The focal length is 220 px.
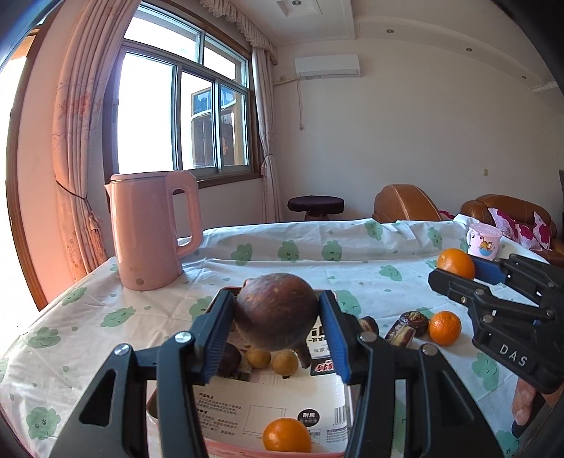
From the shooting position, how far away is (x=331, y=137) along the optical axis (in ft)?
7.42

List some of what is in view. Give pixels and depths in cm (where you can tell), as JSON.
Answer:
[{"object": "brown fruit", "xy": [277, 312], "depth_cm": 10.1}, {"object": "window", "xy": [183, 116]}, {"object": "tray", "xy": [152, 410]}, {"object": "pink kettle", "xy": [152, 229], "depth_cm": 33.6}]

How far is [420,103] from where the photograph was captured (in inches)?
67.40

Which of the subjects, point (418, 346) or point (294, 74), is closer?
point (418, 346)

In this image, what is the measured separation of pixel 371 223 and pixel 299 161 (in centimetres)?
219.4

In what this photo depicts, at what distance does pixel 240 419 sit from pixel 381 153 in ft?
8.56

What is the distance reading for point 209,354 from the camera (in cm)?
6.9

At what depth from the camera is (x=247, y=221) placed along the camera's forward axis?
2167 mm

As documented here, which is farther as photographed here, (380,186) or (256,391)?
(380,186)

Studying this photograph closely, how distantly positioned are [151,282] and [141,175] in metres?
0.19

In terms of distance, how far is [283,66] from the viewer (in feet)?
6.86

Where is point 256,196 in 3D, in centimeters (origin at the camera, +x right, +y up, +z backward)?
(-21.5, 48.3, -230.9)

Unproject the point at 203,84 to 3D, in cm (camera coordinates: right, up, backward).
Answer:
(-62.7, 136.4, -142.8)

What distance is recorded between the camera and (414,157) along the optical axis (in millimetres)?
1981

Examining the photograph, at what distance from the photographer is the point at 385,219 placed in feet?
5.48

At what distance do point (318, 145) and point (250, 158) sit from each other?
81.0 cm

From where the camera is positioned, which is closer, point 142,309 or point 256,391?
point 256,391

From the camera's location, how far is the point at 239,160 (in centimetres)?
218.9
